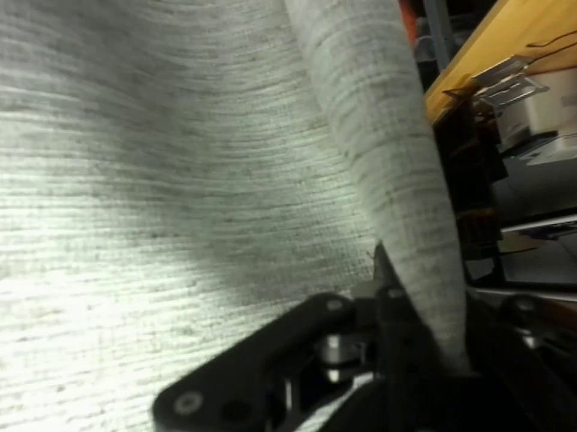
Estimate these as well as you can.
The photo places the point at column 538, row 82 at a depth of 2045 mm.
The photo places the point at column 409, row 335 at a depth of 99 mm.
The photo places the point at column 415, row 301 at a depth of 119 mm.
